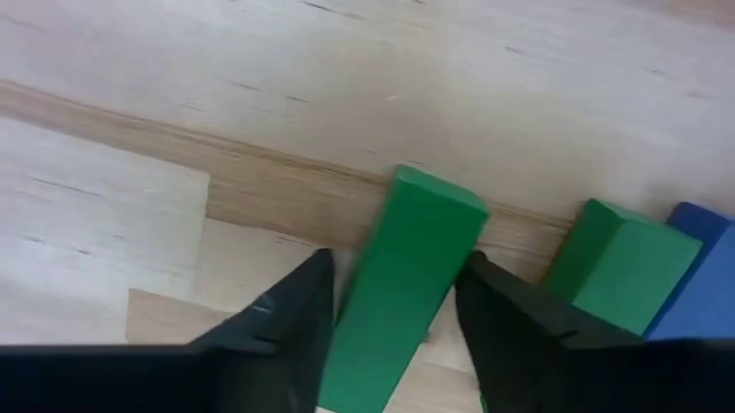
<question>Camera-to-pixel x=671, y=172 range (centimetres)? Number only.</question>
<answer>9.6</answer>
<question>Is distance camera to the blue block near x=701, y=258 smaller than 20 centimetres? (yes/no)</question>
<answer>Yes.</answer>
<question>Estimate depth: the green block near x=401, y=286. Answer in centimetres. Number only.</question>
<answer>9.4</answer>
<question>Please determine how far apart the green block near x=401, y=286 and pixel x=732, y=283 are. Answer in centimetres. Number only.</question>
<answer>8.0</answer>
